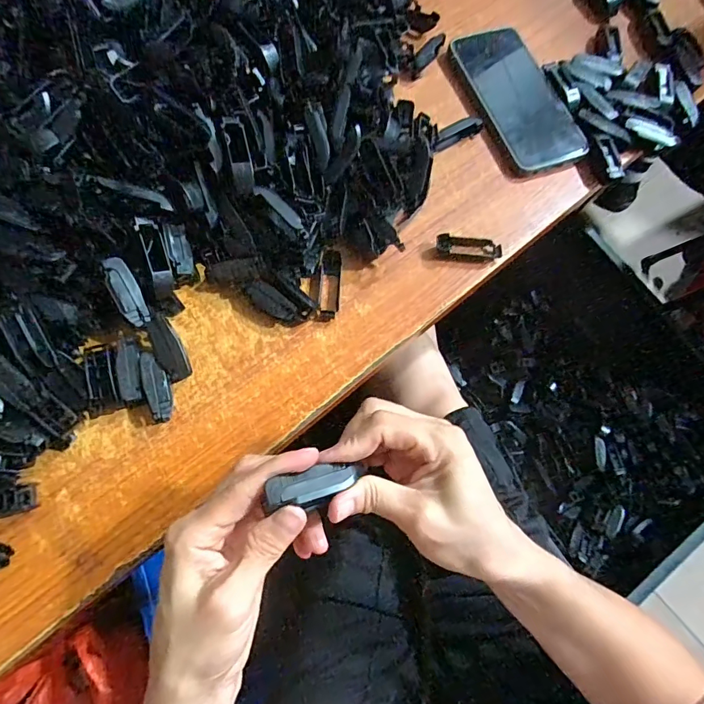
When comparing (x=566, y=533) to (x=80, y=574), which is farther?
(x=566, y=533)

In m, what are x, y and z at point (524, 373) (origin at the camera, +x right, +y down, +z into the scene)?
(0.305, 0.038, 0.769)

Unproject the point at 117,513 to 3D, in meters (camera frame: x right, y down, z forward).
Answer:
(-0.154, 0.106, 0.287)

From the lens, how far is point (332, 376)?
330 millimetres

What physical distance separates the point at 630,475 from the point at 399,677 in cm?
48.2

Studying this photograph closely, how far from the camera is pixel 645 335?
29.23 inches

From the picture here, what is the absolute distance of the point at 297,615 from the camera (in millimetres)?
419

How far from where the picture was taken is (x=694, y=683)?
27.2cm

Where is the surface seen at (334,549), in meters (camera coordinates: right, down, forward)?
(-0.017, 0.200, 0.440)

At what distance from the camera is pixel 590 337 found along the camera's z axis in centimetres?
77.1

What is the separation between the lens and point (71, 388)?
0.283 meters

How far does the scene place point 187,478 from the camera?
29.7 centimetres

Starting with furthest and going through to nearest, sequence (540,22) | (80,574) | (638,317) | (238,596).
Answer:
(638,317) > (540,22) > (80,574) > (238,596)

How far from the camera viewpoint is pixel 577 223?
29.59 inches

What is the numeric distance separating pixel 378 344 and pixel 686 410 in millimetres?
638

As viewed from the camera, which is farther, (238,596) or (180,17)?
(180,17)

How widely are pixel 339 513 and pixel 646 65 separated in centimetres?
51.7

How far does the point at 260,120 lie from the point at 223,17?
94 mm

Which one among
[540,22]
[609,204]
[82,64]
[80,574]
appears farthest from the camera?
[609,204]

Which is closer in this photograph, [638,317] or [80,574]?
[80,574]

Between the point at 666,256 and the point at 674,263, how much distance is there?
0.025 m

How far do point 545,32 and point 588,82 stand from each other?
93 mm

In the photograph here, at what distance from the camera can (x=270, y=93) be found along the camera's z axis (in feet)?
1.124
